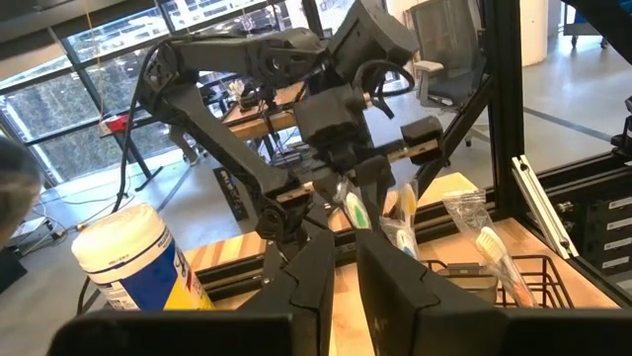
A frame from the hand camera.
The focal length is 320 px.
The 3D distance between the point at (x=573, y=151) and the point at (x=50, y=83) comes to 596 cm.
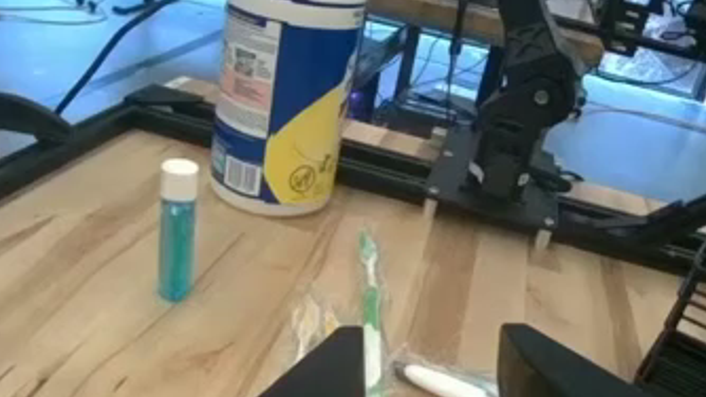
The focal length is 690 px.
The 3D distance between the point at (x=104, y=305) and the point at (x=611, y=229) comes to 44 cm.
